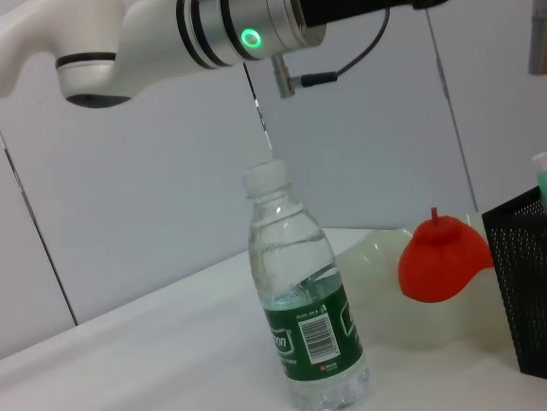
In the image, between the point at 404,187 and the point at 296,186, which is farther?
the point at 296,186

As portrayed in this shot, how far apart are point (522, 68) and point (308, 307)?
36.3 centimetres

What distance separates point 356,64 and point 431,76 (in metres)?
0.124

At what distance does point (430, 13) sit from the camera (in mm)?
645

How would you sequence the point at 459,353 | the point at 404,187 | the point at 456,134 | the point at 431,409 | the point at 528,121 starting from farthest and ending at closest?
the point at 404,187
the point at 456,134
the point at 528,121
the point at 459,353
the point at 431,409

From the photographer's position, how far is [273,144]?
3.278ft

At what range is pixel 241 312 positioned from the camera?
66.4 centimetres

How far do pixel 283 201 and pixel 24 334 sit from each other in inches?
23.27

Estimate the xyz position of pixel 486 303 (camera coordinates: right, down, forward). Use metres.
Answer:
(0.154, 0.071, 0.415)

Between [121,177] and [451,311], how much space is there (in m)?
0.607

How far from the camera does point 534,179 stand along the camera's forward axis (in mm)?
613

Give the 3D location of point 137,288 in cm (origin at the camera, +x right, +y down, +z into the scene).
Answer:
(-21.1, 12.9, 89.5)

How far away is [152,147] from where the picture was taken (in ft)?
2.981

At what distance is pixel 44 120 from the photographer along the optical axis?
83.5cm

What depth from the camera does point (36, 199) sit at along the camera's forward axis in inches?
32.66

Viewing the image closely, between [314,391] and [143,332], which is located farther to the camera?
[143,332]

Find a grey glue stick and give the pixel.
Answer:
[544, 28]

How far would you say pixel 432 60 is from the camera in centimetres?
66.5
